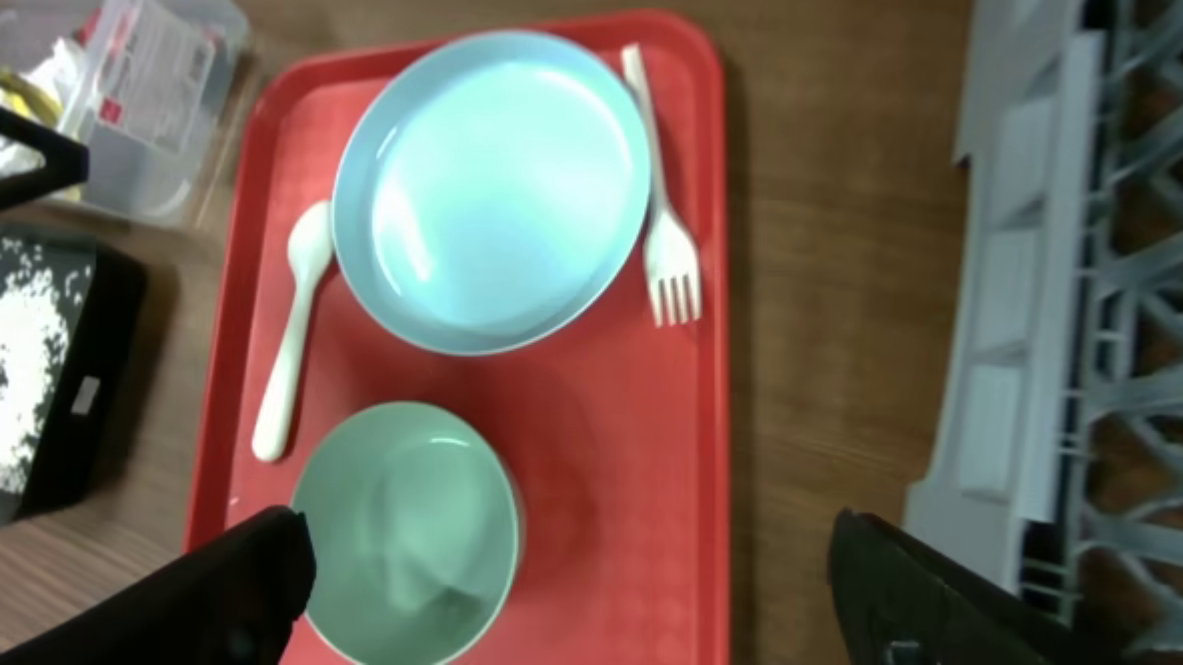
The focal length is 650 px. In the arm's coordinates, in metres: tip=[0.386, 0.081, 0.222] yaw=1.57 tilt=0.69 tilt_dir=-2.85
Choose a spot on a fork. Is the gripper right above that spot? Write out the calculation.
Fork: pixel (661, 245)
Where the gripper would land: (682, 481)
Offset right in the image ~ -0.006 m
Offset up in the image ~ 0.116 m
Image right, in the arm's axes = (cos(yaw), sin(yaw)) = (cos(1.57), sin(1.57)) = (0.001, 1.000)
Image up, in the arm's axes = (-sin(yaw), cos(yaw)) = (-1.000, 0.001)
Move = offset right * image right + offset up * image up = -0.006 * (0.001, 1.000) + 0.116 * (-1.000, 0.001) = (-0.116, -0.006) m
Goal = tip + move = (0.386, 0.081) + (-0.116, -0.006) = (0.270, 0.075) m
Distance to move = sqrt((-0.116)**2 + (-0.006)**2) = 0.116 m
Lined up (within 0.02 m)? 0.116 >= 0.02, so no
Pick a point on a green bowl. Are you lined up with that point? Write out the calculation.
Green bowl: pixel (407, 533)
Where the gripper would land: (682, 481)
Offset right in the image ~ -0.145 m
Offset up in the image ~ -0.029 m
Image right, in the arm's axes = (cos(yaw), sin(yaw)) = (cos(1.57), sin(1.57)) = (0.001, 1.000)
Image up, in the arm's axes = (-sin(yaw), cos(yaw)) = (-1.000, 0.001)
Move = offset right * image right + offset up * image up = -0.145 * (0.001, 1.000) + (-0.029) * (-1.000, 0.001) = (0.029, -0.145) m
Goal = tip + move = (0.386, 0.081) + (0.029, -0.145) = (0.415, -0.064) m
Distance to move = sqrt(0.029**2 + (-0.145)**2) = 0.148 m
Lined up (within 0.02 m)? 0.148 >= 0.02, so no
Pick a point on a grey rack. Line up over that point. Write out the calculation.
Grey rack: pixel (1097, 305)
Where the gripper would land: (682, 481)
Offset right in the image ~ 0.177 m
Offset up in the image ~ 0.073 m
Image right, in the arm's axes = (cos(yaw), sin(yaw)) = (cos(1.57), sin(1.57)) = (0.001, 1.000)
Image up, in the arm's axes = (-sin(yaw), cos(yaw)) = (-1.000, 0.001)
Move = offset right * image right + offset up * image up = 0.177 * (0.001, 1.000) + 0.073 * (-1.000, 0.001) = (-0.073, 0.177) m
Goal = tip + move = (0.386, 0.081) + (-0.073, 0.177) = (0.313, 0.258) m
Distance to move = sqrt((-0.073)**2 + 0.177**2) = 0.191 m
Lined up to begin with (within 0.02 m)? 0.191 >= 0.02, so no
